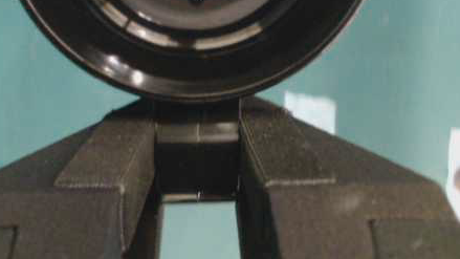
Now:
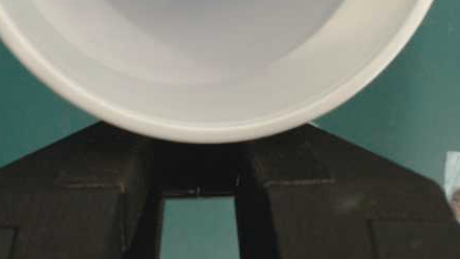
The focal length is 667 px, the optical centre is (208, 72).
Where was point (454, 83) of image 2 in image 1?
[457, 69]
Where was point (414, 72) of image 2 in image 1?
[421, 59]
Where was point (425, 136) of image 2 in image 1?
[431, 118]
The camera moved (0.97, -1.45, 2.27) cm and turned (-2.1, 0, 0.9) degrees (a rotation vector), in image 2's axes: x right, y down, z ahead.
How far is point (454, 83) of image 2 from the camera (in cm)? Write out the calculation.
Same point in image 1: (457, 69)
Lens distortion: small
Without the rotation = (457, 69) rotated by (2.1, 0, -0.9) degrees = (457, 41)
Parallax in y = 41 - 83 = -42 px
Pixels from centre = 41 - 72 = -31 px
Depth = (focal length * move down - pixels from centre * move ahead) / parallax = (667 * (-1.45) - (-31) * 2.27) / (-42) = (-967.15 - (-70.37)) / (-42) = -896.78 / (-42) = 21.4 cm
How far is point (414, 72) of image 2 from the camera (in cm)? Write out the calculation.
Same point in image 1: (421, 59)
Lens distortion: small
Without the rotation = (421, 59) rotated by (2.1, 0, -0.9) degrees = (421, 31)
Parallax in y = 31 - 72 = -41 px
Pixels from centre = 31 - 72 = -41 px
Depth = (focal length * move down - pixels from centre * move ahead) / parallax = (667 * (-1.45) - (-41) * 2.27) / (-41) = (-967.15 - (-93.07)) / (-41) = -874.08 / (-41) = 21.3 cm
